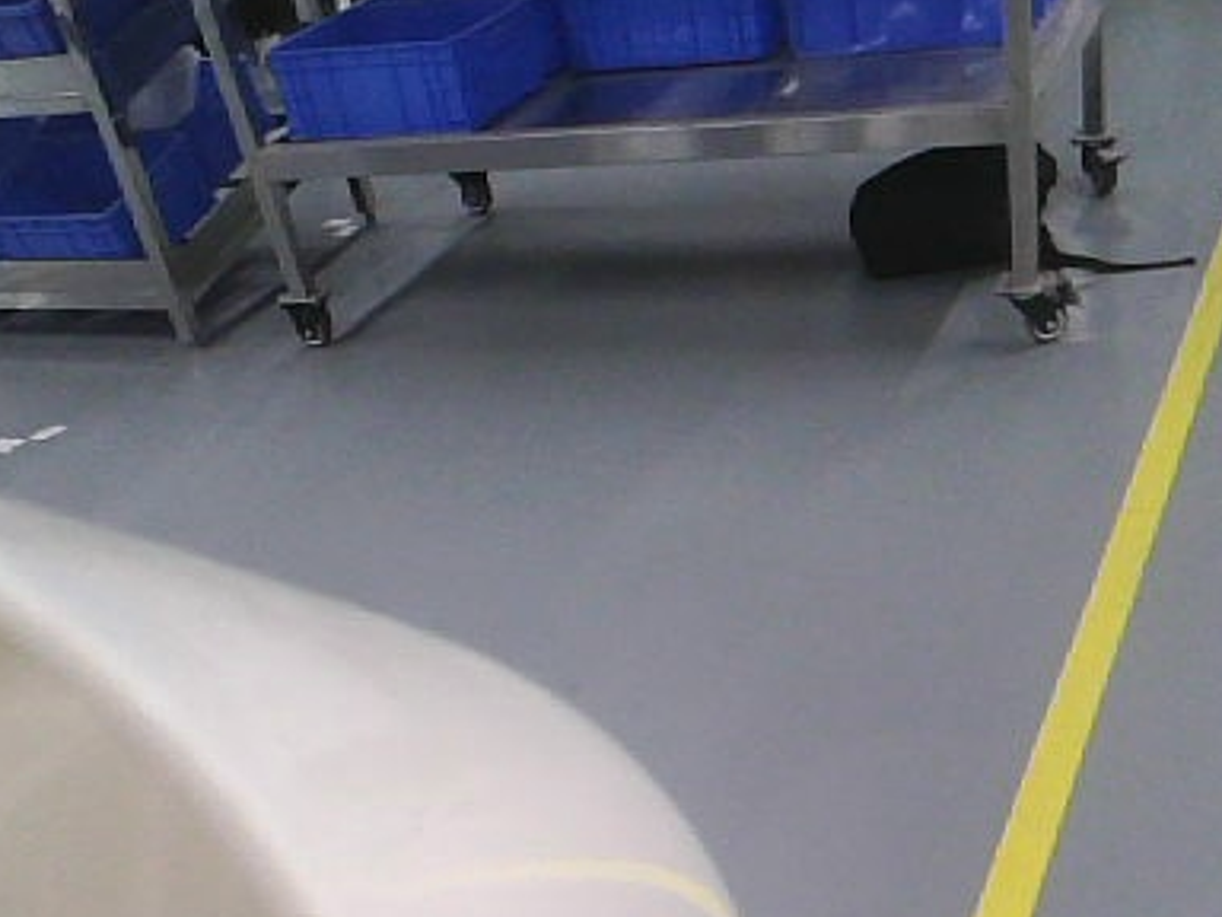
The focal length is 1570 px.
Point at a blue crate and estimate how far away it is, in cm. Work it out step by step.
Position in the image: (393, 68)
Endpoints: (275, 72), (551, 53)
Span in pixels = √((551 − 275)² + (72 − 53)²) = 277 px
Actual span ≈ 48.6 cm
Depth = focal length × actual span ÷ span in pixels = 1570 × 48.6 ÷ 277 = 275.5 cm
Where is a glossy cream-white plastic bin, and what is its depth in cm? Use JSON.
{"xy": [116, 874], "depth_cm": 15.2}
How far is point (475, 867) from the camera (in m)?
0.09
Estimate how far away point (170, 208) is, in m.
3.08
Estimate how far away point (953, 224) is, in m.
2.73
